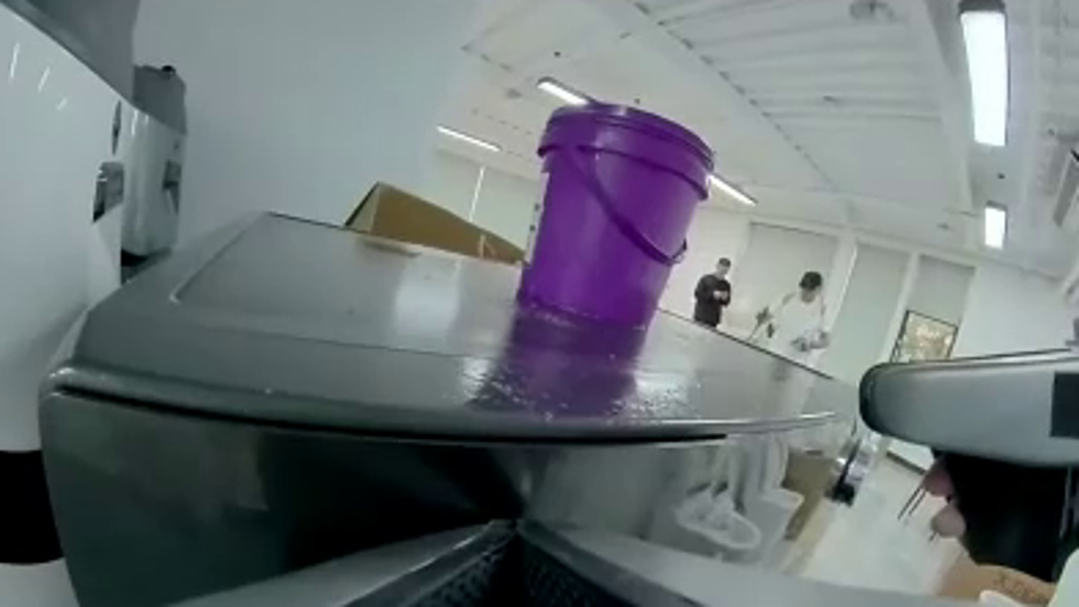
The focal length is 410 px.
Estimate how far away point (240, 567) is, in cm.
9.4
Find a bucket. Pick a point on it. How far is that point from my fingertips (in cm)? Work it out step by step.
Where the fingertips would meet: at (533, 504), depth ≈ 11.0 cm
Bucket: at (627, 177), depth ≈ 31.8 cm
Forward = object depth − fingertip depth = 31.8 − 11.0 = 20.8 cm
Right of the fingertips ≈ 9.1 cm
Down from the fingertips ≈ -16.4 cm
Distance = √(forward² + right² + down²) = √(20.8² + 9.1² + (-16.4)²) = 28.0 cm
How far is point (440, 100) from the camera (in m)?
1.460
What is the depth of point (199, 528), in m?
0.078
